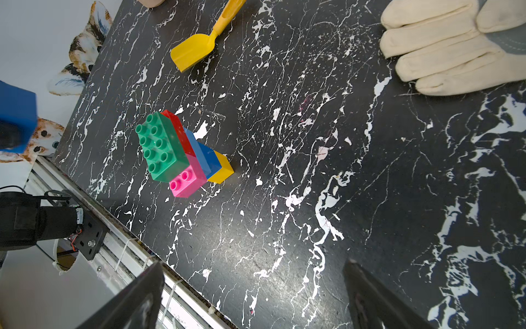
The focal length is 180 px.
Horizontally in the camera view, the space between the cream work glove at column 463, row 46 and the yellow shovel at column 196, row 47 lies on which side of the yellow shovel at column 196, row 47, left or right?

Right.

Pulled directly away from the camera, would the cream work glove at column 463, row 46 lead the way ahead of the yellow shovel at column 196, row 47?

No.

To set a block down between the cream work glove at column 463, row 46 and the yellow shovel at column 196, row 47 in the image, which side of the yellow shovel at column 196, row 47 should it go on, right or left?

Right.

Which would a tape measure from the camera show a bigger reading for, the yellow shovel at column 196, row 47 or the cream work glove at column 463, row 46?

The yellow shovel.

